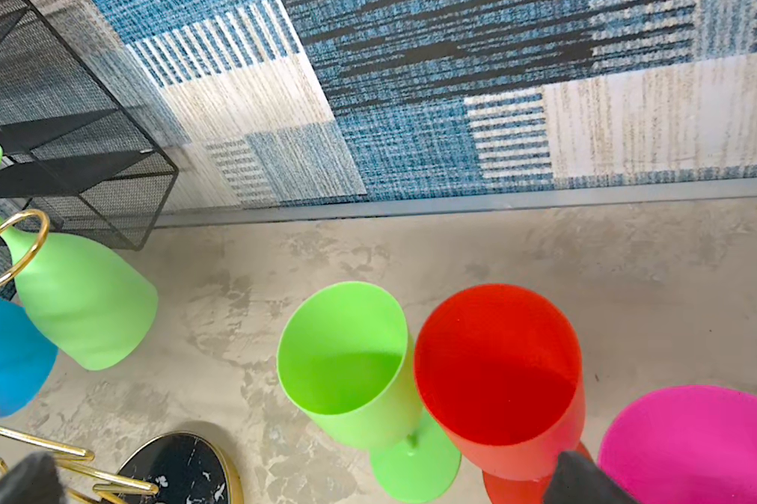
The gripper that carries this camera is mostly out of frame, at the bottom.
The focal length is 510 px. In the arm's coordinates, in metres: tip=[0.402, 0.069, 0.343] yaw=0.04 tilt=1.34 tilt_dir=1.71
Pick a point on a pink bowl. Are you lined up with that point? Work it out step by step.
Pink bowl: pixel (728, 469)
Going straight down, the gripper lands: below the picture
Offset right in the picture ≈ 0.121 m
Offset up in the picture ≈ 0.058 m
Picture right, in the arm's axes = (cos(yaw), sin(yaw)) = (cos(0.04), sin(0.04)) = (0.999, 0.040)
Picture up, in the arm's axes = (-sin(yaw), cos(yaw)) = (-0.040, 0.999)
Move = offset right * picture right + offset up * picture up = 0.121 * (0.999, 0.040) + 0.058 * (-0.040, 0.999) = (0.119, 0.063) m
Goal = tip + move = (0.402, 0.069) + (0.119, 0.063) = (0.521, 0.132) m
Distance to move = sqrt(0.119^2 + 0.063^2) = 0.135 m
Lined up (within 0.02 m)? 0.135 >= 0.02, so no
